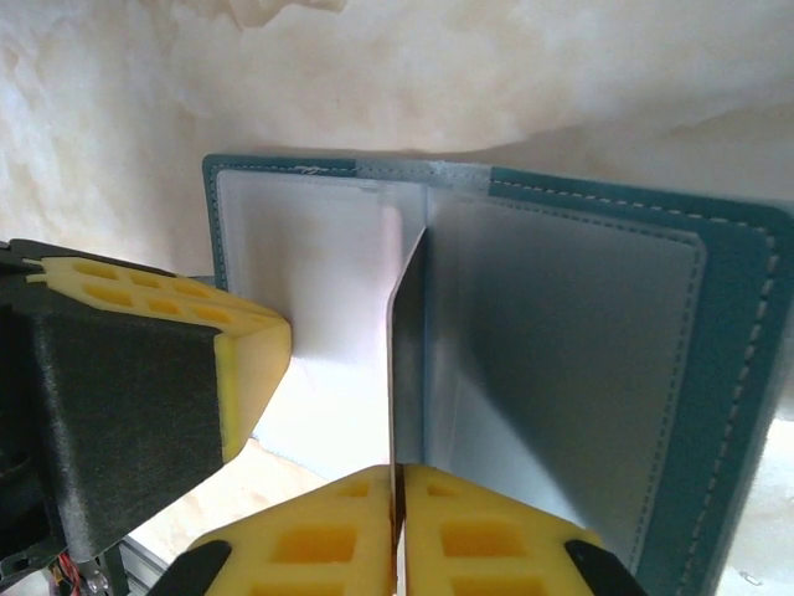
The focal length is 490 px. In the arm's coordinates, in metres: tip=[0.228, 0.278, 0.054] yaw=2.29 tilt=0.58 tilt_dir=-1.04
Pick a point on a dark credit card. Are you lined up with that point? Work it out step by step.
Dark credit card: pixel (403, 335)
Where the gripper would land: (479, 401)
Offset right in the image ~ -0.011 m
Offset up in the image ~ 0.023 m
Image right, in the arm's axes = (cos(yaw), sin(yaw)) = (cos(2.29), sin(2.29)) = (-0.659, 0.752)
Image up, in the arm's axes = (-sin(yaw), cos(yaw)) = (-0.752, -0.659)
Move = offset right * image right + offset up * image up = -0.011 * (-0.659, 0.752) + 0.023 * (-0.752, -0.659) = (-0.010, -0.023) m
Target = tip + move = (0.228, 0.278) + (-0.010, -0.023) = (0.218, 0.255) m
Distance to move = sqrt((-0.010)**2 + (-0.023)**2) = 0.025 m
Lined up (within 0.02 m)? 0.025 >= 0.02, so no
